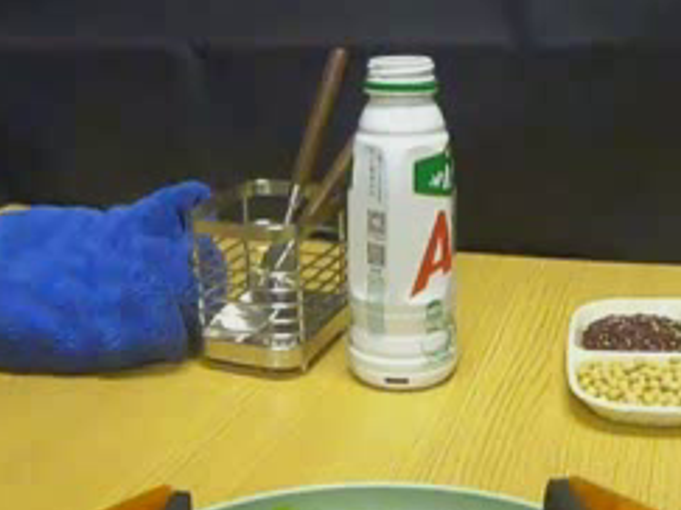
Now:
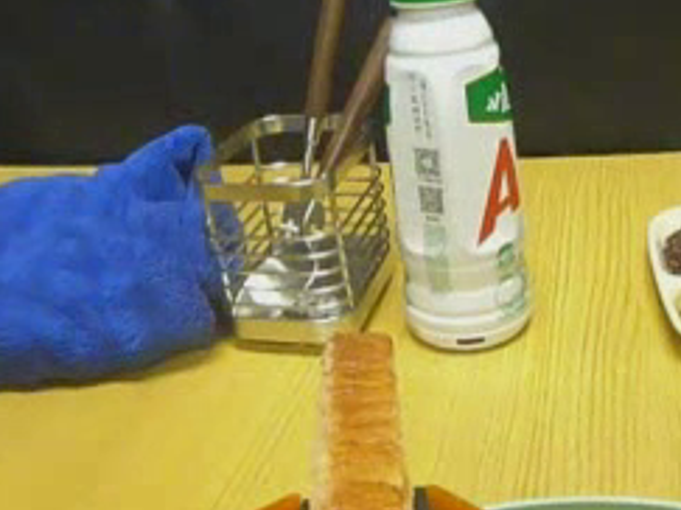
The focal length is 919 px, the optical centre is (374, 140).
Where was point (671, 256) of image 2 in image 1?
[586, 336]
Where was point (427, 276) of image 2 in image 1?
[367, 320]
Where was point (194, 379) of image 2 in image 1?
[159, 384]
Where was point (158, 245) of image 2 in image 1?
[149, 267]
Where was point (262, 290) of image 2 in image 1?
[231, 317]
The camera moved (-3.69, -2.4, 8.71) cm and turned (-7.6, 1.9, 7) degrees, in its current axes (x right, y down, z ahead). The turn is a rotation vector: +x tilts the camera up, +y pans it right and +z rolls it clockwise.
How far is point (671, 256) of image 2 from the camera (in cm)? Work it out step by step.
Same point in image 1: (586, 336)
Lens distortion: too large to triangulate
Depth by eye ≈ 47.7 cm
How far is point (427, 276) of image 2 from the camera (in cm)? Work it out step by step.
Same point in image 1: (367, 320)
Lens distortion: too large to triangulate
Depth by eye ≈ 43.2 cm
